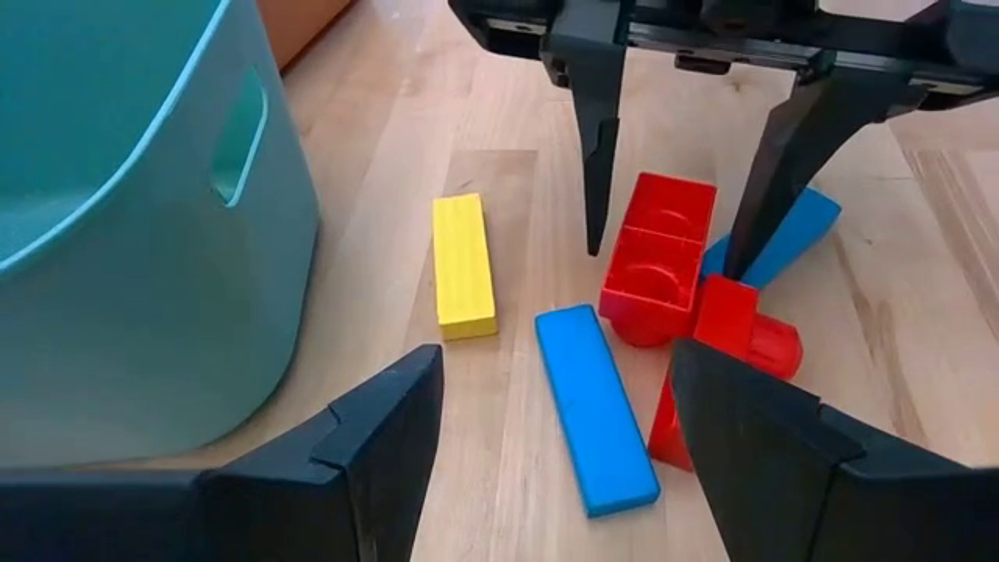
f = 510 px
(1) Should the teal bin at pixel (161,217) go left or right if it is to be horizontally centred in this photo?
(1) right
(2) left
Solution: 1
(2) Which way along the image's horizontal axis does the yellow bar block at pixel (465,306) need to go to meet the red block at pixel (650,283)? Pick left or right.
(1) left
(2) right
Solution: 2
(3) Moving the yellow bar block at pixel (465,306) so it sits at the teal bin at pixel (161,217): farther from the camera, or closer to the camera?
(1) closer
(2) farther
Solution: 1
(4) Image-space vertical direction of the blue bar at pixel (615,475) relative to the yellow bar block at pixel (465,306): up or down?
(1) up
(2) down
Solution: 2
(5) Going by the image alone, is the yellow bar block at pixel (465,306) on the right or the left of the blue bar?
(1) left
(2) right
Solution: 1
